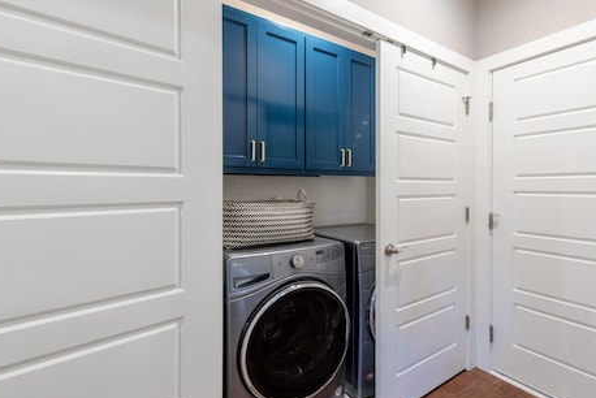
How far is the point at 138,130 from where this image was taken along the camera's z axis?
99 centimetres

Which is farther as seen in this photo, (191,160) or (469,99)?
(469,99)

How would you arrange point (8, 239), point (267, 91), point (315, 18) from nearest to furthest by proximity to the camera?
point (8, 239) → point (315, 18) → point (267, 91)

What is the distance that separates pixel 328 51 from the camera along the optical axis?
6.90ft

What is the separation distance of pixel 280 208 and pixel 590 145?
1.68m

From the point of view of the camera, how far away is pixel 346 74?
2.22 metres

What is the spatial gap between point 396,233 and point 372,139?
92 cm

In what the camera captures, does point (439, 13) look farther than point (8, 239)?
Yes

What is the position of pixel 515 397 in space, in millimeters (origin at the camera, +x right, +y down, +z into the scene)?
(1336, 1222, 1852)

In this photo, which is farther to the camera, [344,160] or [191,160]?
[344,160]

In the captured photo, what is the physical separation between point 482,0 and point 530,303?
6.61 ft

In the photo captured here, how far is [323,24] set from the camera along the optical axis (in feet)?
5.17

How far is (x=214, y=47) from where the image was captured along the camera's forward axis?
116 centimetres

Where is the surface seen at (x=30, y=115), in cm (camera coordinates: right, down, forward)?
(-69, -21, 83)

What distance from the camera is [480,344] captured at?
2.16m

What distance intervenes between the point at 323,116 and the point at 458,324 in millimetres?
1666

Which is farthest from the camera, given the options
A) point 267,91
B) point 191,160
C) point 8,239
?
point 267,91

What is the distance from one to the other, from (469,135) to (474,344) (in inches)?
57.1

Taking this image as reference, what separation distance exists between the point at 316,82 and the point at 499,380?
228 cm

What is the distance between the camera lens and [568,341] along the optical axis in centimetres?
177

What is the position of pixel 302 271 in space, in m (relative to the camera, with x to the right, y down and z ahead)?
(0.02, 0.36, 1.51)

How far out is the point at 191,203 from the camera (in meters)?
1.08

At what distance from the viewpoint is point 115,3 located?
969 millimetres
